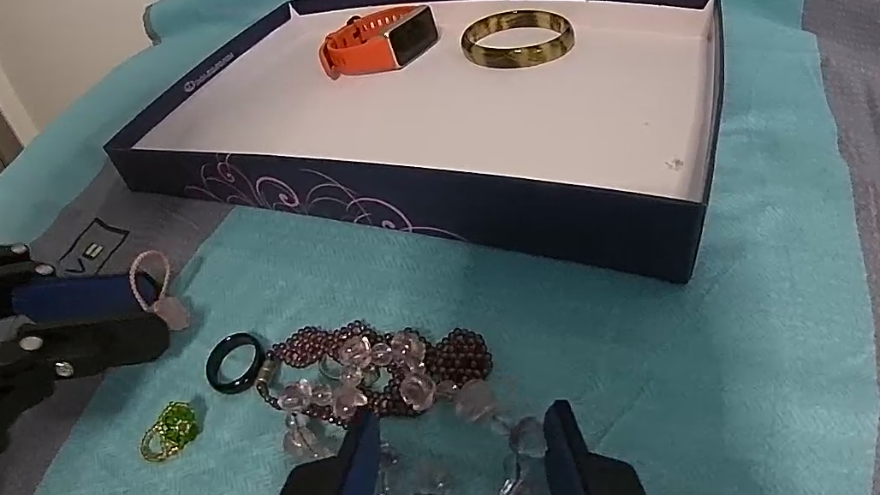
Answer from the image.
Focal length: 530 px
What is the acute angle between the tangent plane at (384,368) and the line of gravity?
~83 deg

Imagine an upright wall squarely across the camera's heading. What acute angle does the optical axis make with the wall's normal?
~44 deg

